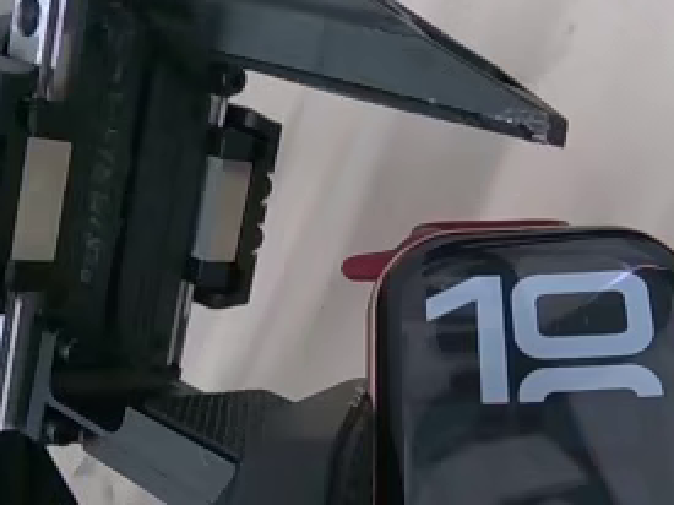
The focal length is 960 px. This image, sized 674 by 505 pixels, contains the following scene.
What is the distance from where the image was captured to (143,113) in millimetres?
159

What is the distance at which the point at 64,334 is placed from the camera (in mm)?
159

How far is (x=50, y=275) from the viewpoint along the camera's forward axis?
15.5 cm

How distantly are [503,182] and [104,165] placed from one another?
0.13 m

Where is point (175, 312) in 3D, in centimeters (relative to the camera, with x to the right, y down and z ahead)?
(-2.7, 1.1, 16.8)

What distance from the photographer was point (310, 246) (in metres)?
0.32

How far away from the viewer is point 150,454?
0.16 metres

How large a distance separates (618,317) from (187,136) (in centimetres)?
9.1

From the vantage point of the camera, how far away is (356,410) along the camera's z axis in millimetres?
92

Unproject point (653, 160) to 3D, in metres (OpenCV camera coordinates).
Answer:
(0.073, -0.021, 0.218)

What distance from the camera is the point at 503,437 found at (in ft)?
0.29

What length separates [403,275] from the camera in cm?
10.2

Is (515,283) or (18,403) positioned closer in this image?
(515,283)

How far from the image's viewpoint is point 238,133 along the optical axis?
169 mm

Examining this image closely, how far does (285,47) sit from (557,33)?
134mm

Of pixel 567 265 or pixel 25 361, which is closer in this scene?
pixel 567 265

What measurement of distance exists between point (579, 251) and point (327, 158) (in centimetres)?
22.7

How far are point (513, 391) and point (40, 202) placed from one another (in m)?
0.09

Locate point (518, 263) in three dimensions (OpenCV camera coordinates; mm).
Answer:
(19, 1, 100)

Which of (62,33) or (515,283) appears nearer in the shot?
(515,283)
